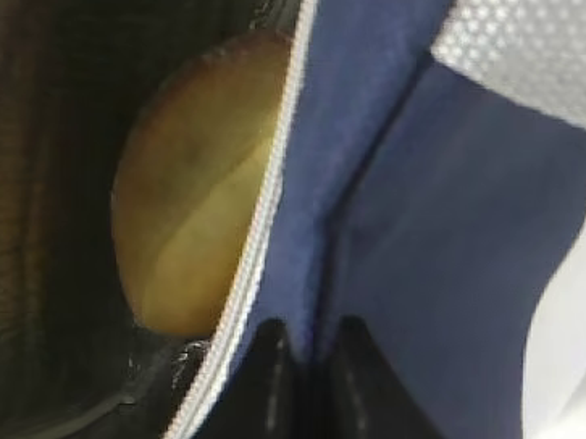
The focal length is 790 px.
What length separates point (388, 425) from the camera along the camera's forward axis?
8.7 centimetres

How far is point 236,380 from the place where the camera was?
9.8cm

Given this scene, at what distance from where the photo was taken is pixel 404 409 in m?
0.090

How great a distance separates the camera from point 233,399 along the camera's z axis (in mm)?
93

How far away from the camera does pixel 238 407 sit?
0.299 ft

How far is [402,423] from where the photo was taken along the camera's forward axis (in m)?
0.087

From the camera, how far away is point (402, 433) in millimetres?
85

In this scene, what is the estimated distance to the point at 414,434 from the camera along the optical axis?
0.085 m
